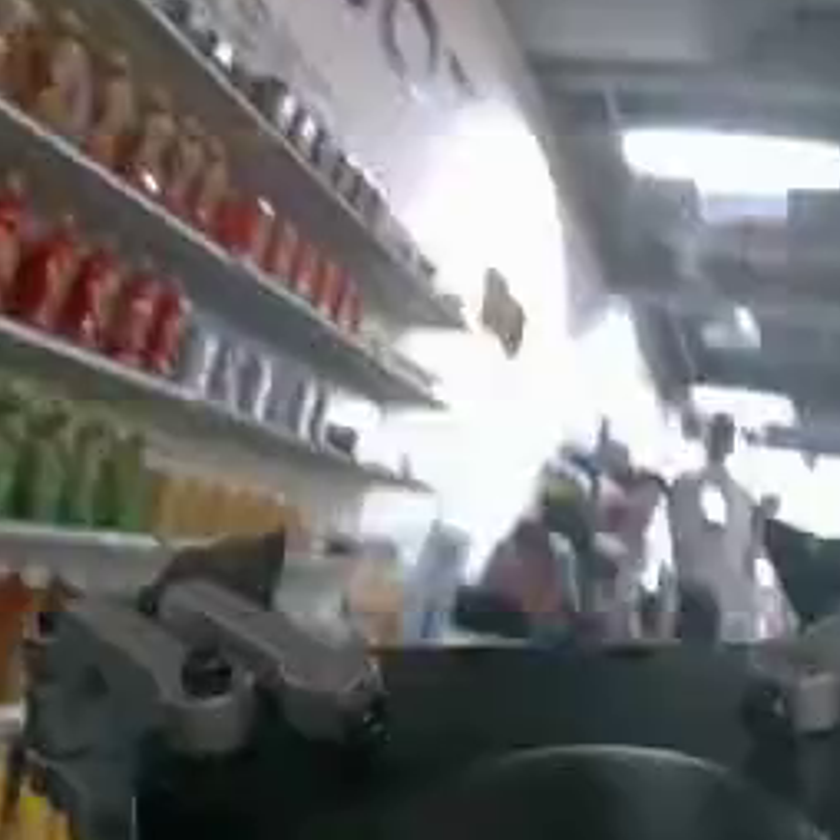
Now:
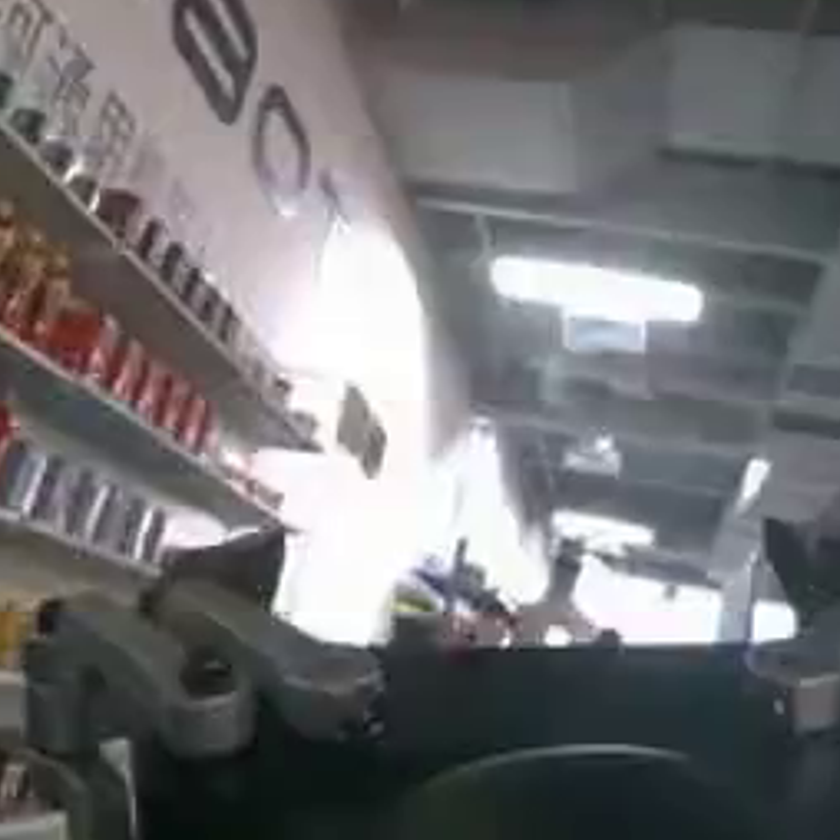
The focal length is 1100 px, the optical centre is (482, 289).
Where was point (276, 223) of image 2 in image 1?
[409, 105]
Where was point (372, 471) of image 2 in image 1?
[514, 350]
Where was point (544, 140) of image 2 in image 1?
[674, 6]
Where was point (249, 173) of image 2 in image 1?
[381, 55]
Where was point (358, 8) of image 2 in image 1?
out of view
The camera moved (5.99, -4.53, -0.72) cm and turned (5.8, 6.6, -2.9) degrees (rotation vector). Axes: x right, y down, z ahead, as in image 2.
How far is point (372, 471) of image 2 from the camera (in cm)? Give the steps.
Same point in image 1: (514, 350)
Lens distortion: small
Without the rotation = (514, 350) rotated by (-5.8, -6.6, 2.9) degrees = (381, 462)
Shift in x = 381 - 372 = 9 px, too small to triangulate
Depth by eye ≈ 626.1 cm
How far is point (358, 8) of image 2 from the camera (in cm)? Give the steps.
Same point in image 1: out of view, so can't triangulate
Depth by eye ≈ 504.0 cm
